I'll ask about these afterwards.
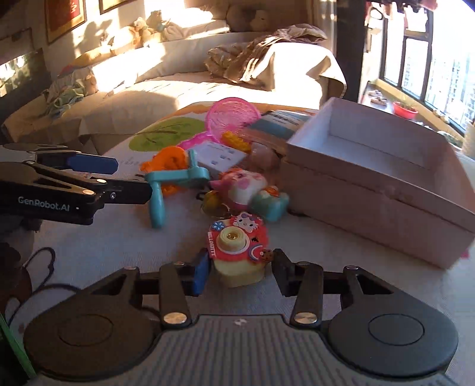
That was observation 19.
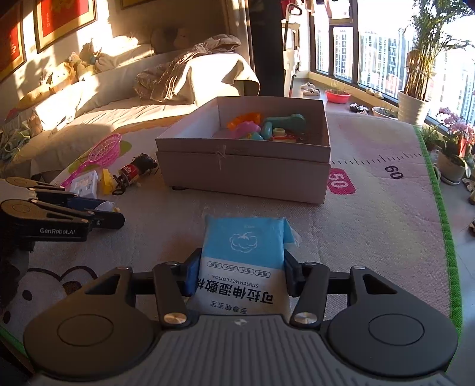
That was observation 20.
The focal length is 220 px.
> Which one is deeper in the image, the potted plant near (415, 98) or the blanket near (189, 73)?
Farther: the potted plant
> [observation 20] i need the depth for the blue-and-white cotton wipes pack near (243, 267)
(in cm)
Looks like 12 cm.
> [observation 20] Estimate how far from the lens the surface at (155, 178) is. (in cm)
Somewhere near 30 cm.
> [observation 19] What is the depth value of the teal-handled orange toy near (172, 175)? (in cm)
Looks like 21 cm.
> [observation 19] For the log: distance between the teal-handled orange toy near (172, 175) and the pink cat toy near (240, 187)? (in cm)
It comes to 7 cm.
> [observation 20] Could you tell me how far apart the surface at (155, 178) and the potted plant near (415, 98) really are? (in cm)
Around 196 cm.
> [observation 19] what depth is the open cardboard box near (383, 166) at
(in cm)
Approximately 26 cm.
